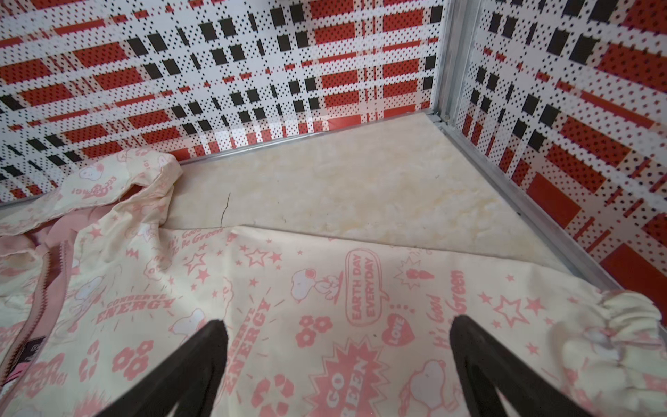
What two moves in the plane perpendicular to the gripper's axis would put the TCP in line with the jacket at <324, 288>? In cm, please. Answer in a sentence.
Move the gripper 1.3 cm to the left and 8.8 cm down.
